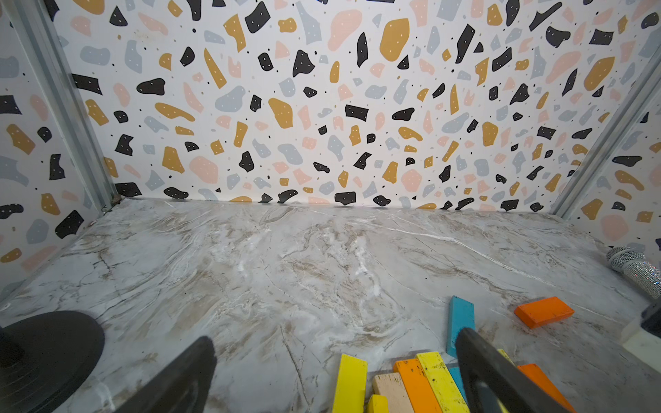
**Question:** How much distance separates the camera from point <530, 14> (mm)? Tell me briefly.
**Answer:** 456 millimetres or so.

**Question:** Is point <266, 379> nearer the camera than point <179, 275> is? Yes or no?
**Answer:** yes

**Question:** how far is point <400, 76> from point <581, 264> in real life
Report lengths in mm. Tell me briefly.
**Answer:** They're about 532 millimetres apart.

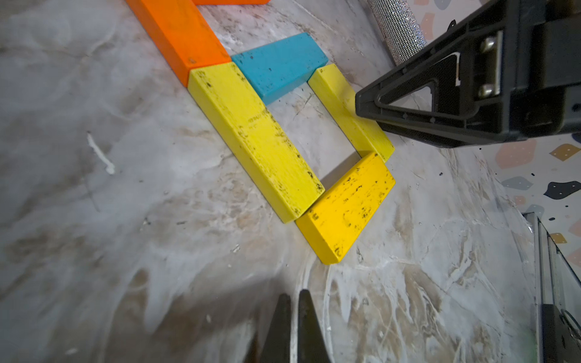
**Question:** How much distance separates the camera from point <127, 62> (mm)? Tell me briefly.
**Answer:** 102 millimetres or so.

**Question:** Is point <191, 308> nearer the camera than point <511, 173> is? Yes or no?
**Answer:** yes

**Question:** how far is point <405, 173> from point <511, 173> in real life
Report lengths in mm. Tell me briefly.
**Answer:** They're about 393 millimetres apart.

